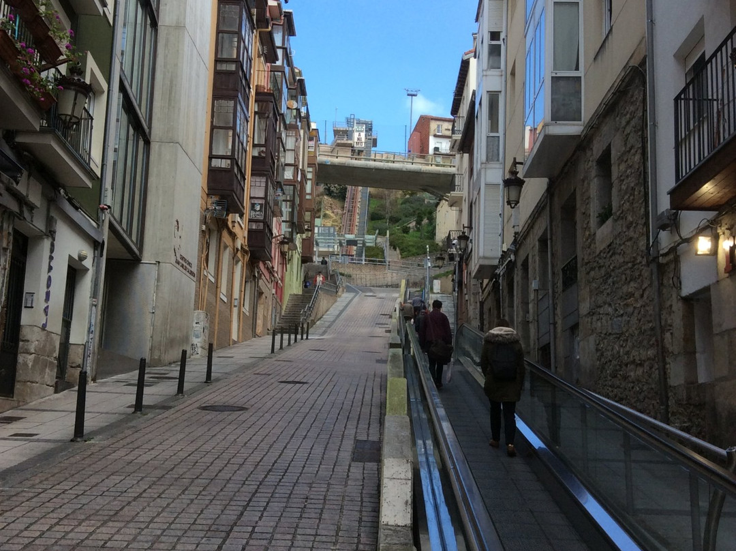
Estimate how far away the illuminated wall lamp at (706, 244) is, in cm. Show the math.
Opposite edges: (704, 233), (704, 255)
Real size ≈ 23.5 cm
Size in the image = 255 − 233 = 22 px
Focal length ≈ 760 px
Depth = focal length × real size ÷ size in the image = 760 × 23.5 ÷ 22 = 811.8 cm
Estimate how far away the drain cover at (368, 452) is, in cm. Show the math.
Opposite edges: (353, 451), (380, 451)
Real size ≈ 31.4 cm
Size in the image = 380 − 353 = 27 px
Depth = focal length × real size ÷ size in the image = 760 × 31.4 ÷ 27 = 883.9 cm
